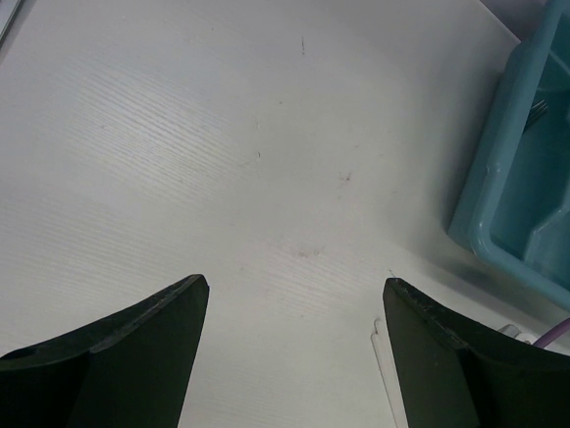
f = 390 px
From the fingertips, the distance to the white stick at (x=391, y=393) comes to 325 millimeters.
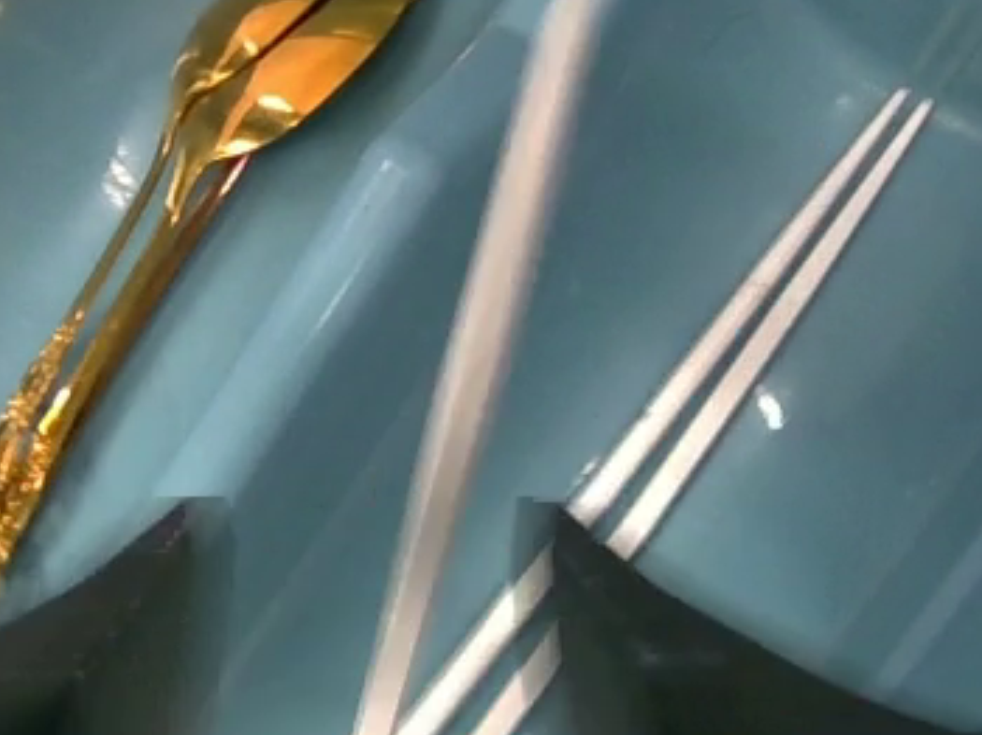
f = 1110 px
From the fingertips, the distance to the stick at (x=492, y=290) comes to 81 millimeters.
